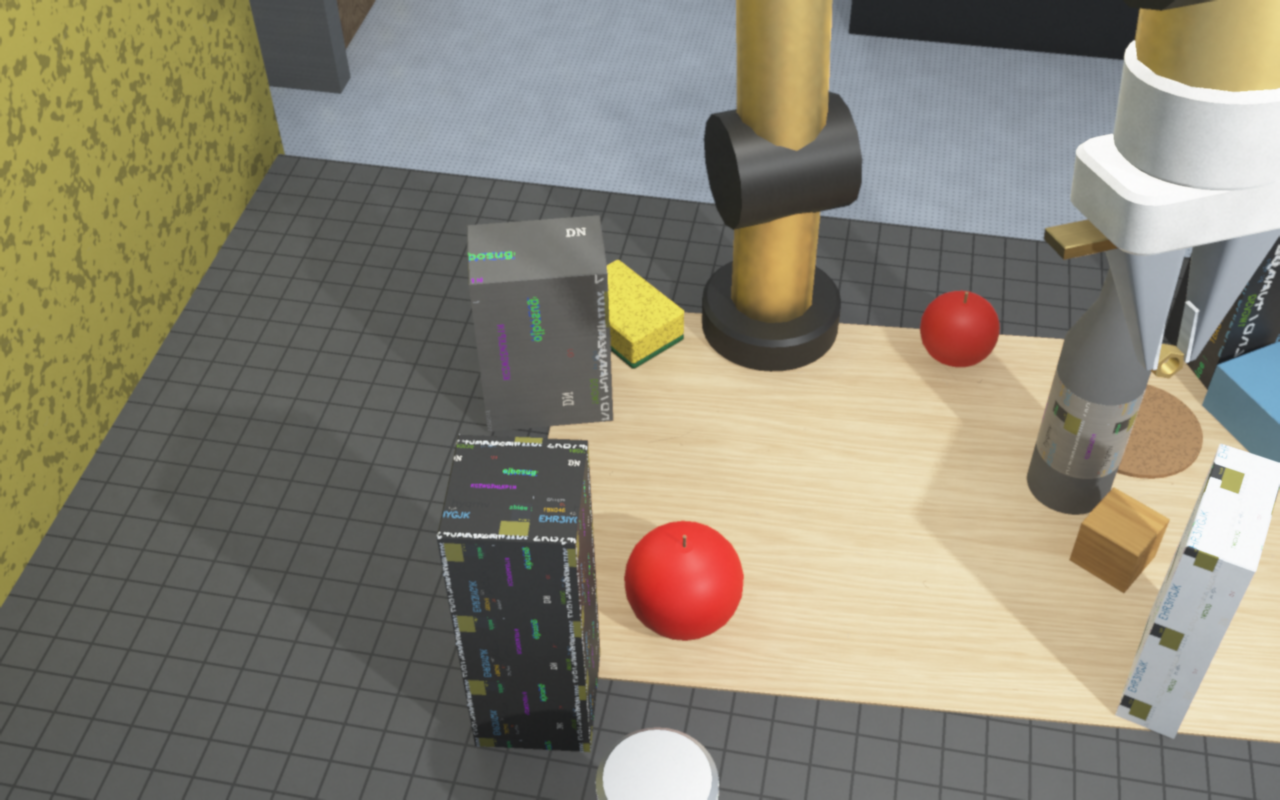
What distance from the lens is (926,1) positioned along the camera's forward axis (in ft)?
9.588

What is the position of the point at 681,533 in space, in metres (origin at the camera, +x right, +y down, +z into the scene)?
(0.027, 0.088, 0.945)

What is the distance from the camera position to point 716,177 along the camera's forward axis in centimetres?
107.2

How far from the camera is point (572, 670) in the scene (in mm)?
848

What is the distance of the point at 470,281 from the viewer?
39.35 inches

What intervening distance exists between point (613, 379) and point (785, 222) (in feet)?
0.625

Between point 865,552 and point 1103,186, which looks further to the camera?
point 865,552

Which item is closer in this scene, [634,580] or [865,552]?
[634,580]

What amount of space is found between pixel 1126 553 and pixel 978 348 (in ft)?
0.701

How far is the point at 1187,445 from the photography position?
3.556ft

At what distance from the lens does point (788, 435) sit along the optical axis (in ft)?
3.614

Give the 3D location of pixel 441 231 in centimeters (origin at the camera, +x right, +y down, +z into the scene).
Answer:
(-17.6, -15.0, 127.9)

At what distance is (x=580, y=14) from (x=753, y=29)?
219.6 cm

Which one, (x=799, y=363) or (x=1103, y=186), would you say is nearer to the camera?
(x=1103, y=186)

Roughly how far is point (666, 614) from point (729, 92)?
2.091 metres

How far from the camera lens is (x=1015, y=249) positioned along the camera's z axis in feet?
4.107

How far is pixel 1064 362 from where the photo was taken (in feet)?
3.174
